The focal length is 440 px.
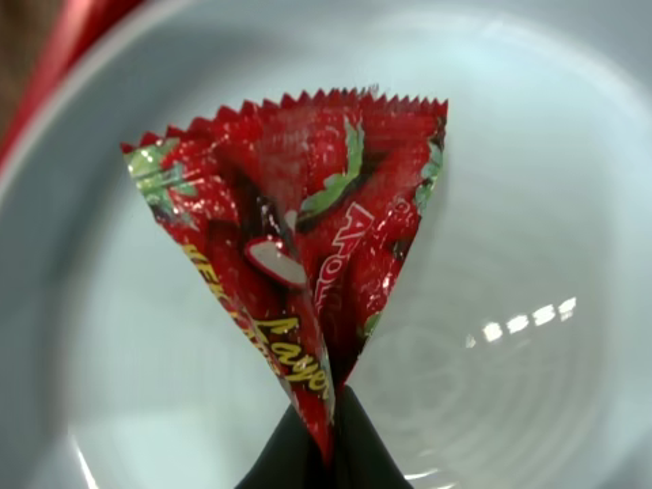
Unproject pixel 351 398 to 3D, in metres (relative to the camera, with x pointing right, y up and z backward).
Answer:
(0.005, -0.029, -0.084)

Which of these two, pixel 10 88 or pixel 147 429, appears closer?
pixel 10 88

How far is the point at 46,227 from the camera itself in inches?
3.62

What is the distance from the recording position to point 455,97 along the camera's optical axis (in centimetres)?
9.7

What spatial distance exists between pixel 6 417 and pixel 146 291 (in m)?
0.043

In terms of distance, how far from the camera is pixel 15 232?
9.0 centimetres

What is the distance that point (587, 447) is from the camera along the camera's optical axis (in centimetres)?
13.0

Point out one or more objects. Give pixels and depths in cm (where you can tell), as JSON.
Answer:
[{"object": "crinkled red snack wrapper", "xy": [295, 231]}, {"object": "pale blue-green plate", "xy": [573, 204], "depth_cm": 10.9}]

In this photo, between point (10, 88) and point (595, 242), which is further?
point (595, 242)

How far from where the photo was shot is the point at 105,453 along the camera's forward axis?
10.8 cm

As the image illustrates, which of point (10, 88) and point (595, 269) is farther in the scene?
point (595, 269)

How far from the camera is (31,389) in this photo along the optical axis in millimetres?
100

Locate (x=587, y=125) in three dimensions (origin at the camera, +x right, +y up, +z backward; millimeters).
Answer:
(62, 28, -104)

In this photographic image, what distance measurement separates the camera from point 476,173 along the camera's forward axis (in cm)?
10.3

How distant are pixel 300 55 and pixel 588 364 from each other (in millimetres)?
111

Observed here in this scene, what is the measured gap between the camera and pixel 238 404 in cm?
10.9

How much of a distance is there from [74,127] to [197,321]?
4.9 centimetres
